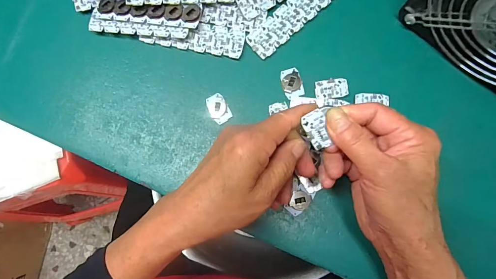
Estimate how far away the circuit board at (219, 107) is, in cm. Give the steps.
Edge pixels: (211, 96), (224, 123)
Actual size ≈ 3.0 cm
Size in the image = √((224 − 211)² + (123 − 96)²) = 30 px
Focal length ≈ 310 px
Depth = focal length × actual size ÷ size in the image = 310 × 3.0 ÷ 30 = 31.0 cm
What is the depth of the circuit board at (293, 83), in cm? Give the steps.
Edge pixels: (288, 69), (296, 97)
Actual size ≈ 2.9 cm
Size in the image = √((296 − 288)² + (97 − 69)²) = 29 px
Depth = focal length × actual size ÷ size in the image = 310 × 2.9 ÷ 29 = 31.0 cm
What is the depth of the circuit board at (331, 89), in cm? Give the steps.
Edge pixels: (314, 89), (348, 88)
Actual size ≈ 3.2 cm
Size in the image = √((348 − 314)² + (89 − 88)²) = 34 px
Depth = focal length × actual size ÷ size in the image = 310 × 3.2 ÷ 34 = 29.2 cm
